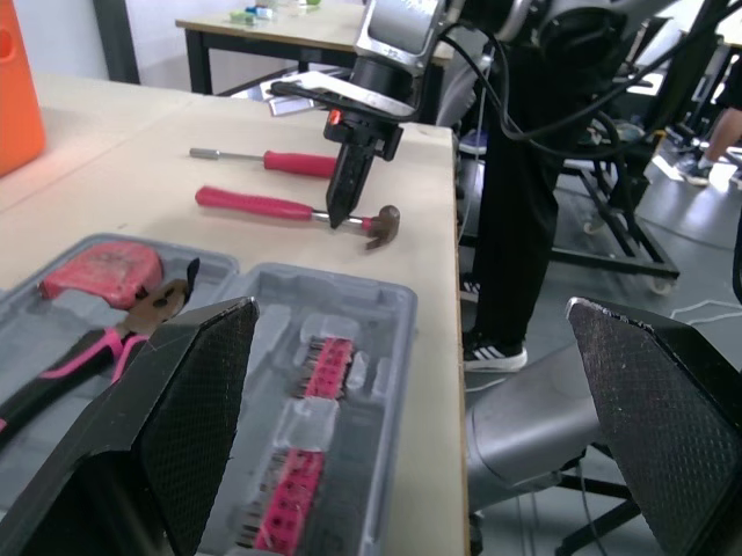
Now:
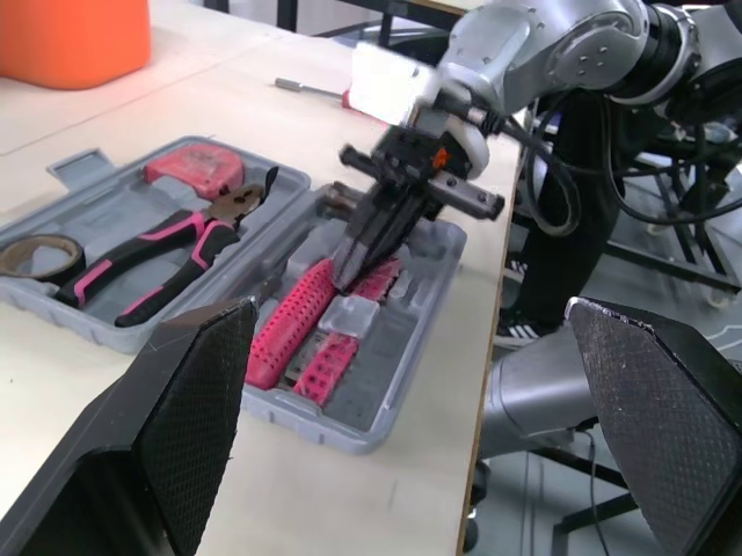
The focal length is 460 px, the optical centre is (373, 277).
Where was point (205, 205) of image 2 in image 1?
[121, 317]
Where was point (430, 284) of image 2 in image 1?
[389, 363]
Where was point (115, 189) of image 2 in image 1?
[6, 317]
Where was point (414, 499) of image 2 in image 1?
out of view
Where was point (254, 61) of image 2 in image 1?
[165, 133]
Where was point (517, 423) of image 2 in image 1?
[501, 475]
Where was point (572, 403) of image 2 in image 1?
[558, 445]
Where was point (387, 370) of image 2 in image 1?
[359, 484]
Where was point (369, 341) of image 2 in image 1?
[334, 448]
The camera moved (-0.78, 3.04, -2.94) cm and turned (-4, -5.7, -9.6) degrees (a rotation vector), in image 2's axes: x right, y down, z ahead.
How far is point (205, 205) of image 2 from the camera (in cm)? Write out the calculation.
Same point in image 1: (121, 317)
Lens distortion: small
With the camera's turn undone = (121, 317) rotated by (4, 5.7, 9.6) degrees = (177, 247)
Parallax in y = 247 - 205 = 42 px
Pixels from centre = 247 - 277 = -30 px
Depth = (focal length * move down - pixels from centre * move ahead) / parallax = (460 * 3.04 - (-30) * (-2.94)) / 42 = (1398.4 - 88.2) / 42 = 1310.2 / 42 = 31.2 cm
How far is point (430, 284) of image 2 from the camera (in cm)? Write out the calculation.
Same point in image 1: (389, 363)
Lens distortion: small
With the camera's turn undone = (389, 363) rotated by (4, 5.7, 9.6) degrees = (423, 336)
Parallax in y = 336 - 284 = 52 px
Pixels from centre = 336 - 277 = 59 px
Depth = (focal length * move down - pixels from centre * move ahead) / parallax = (460 * 3.04 - 59 * (-2.94)) / 52 = (1398.4 - (-173.46)) / 52 = 1571.86 / 52 = 30.2 cm
